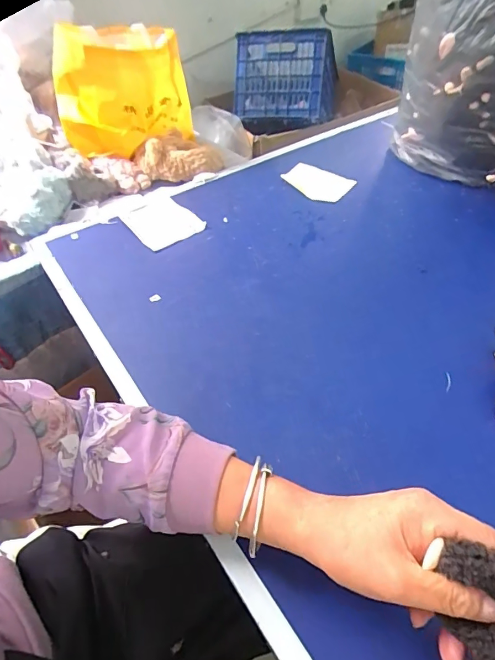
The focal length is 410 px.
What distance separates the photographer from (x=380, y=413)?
422mm

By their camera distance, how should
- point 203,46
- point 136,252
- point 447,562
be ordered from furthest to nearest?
point 203,46
point 136,252
point 447,562

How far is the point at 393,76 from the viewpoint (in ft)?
6.04

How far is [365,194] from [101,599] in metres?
0.68

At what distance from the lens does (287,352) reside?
0.48 meters

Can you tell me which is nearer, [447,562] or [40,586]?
[447,562]

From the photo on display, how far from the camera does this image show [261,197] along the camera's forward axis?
27.98 inches

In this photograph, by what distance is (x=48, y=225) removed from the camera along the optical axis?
0.67m

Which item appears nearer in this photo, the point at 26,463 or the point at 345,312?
the point at 26,463

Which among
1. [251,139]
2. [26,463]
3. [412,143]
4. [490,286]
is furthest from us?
[251,139]

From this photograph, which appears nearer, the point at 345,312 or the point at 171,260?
the point at 345,312

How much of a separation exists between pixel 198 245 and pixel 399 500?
1.515 feet

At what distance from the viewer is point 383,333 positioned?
1.584ft

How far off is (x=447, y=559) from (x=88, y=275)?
53.9 centimetres

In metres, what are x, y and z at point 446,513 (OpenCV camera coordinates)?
(0.123, 0.113, 0.254)

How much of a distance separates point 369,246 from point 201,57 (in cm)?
125.6

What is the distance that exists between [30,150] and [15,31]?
1.316ft

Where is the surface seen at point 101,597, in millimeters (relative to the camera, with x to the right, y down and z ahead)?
(-146, 268, 412)

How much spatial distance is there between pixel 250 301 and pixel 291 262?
96 mm

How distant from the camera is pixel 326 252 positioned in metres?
0.60

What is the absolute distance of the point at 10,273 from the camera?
2.071ft

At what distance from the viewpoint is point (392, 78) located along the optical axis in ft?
6.08

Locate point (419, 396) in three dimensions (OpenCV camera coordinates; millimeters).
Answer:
(181, 70, 434)
